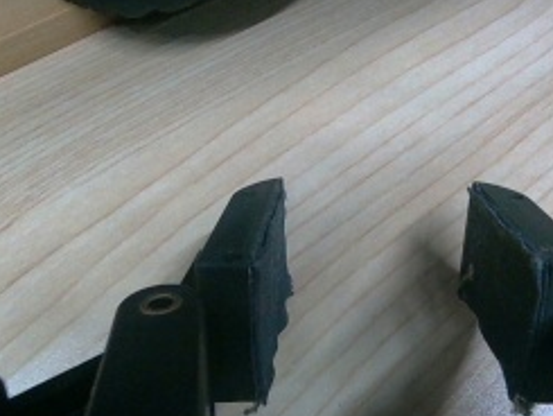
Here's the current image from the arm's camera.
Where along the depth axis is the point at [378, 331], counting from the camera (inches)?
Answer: 4.0
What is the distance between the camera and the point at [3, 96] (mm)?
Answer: 144
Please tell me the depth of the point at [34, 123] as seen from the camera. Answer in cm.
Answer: 13.8
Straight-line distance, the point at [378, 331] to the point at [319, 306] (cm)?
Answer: 1.4
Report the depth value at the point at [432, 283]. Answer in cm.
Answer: 10.6
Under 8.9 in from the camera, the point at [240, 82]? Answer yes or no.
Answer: Yes.
